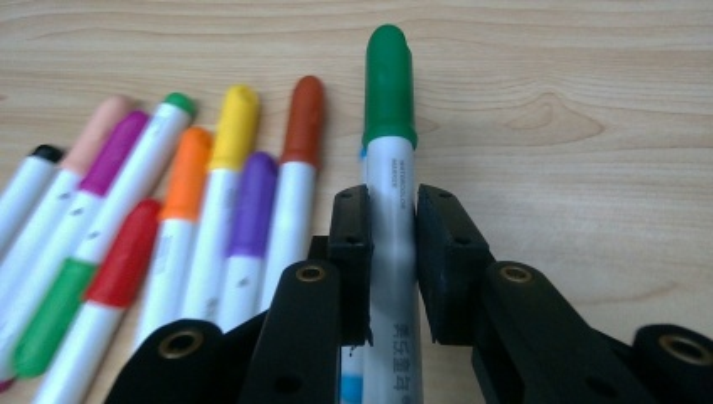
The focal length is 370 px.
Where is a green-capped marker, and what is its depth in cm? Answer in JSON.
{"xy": [389, 101], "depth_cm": 11.7}
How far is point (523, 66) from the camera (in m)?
0.166
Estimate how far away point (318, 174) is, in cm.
16.4
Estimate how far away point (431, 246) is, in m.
0.085
